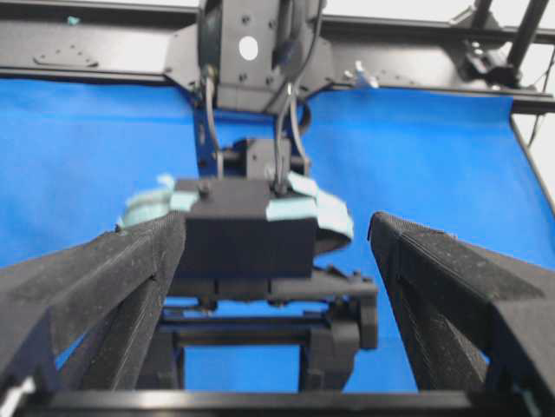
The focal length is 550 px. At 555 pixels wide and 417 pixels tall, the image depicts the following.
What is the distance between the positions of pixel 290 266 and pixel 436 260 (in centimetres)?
12.6

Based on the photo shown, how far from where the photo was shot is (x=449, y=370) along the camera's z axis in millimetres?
124

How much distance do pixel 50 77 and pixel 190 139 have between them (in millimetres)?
184

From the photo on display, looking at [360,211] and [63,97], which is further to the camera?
[63,97]

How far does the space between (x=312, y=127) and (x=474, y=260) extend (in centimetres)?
49.9

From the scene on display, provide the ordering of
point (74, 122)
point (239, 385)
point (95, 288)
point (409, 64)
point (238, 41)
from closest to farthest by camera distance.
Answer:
point (95, 288) < point (238, 41) < point (239, 385) < point (74, 122) < point (409, 64)

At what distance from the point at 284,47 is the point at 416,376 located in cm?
20.1

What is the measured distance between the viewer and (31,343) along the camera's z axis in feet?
0.294

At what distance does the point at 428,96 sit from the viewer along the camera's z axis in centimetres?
61.7

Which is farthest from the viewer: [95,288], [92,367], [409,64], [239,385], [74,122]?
[409,64]

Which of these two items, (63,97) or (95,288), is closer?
(95,288)

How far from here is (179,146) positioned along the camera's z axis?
0.566 meters

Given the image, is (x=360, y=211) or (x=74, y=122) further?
(x=74, y=122)

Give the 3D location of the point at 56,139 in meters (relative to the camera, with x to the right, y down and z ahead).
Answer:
(-0.215, -0.067, 0.562)

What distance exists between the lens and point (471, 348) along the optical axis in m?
0.127

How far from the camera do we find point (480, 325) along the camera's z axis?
0.302 ft

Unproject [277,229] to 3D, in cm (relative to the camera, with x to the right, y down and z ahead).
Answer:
(0.4, 1.0, 22.9)

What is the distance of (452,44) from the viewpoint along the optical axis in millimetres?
751

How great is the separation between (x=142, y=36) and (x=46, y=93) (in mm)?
167

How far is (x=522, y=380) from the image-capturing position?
8.6cm

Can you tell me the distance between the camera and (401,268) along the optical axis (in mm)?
137

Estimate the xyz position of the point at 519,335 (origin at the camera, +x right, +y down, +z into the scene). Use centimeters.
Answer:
(4.0, 2.1, 8.7)

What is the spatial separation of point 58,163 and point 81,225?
88 millimetres
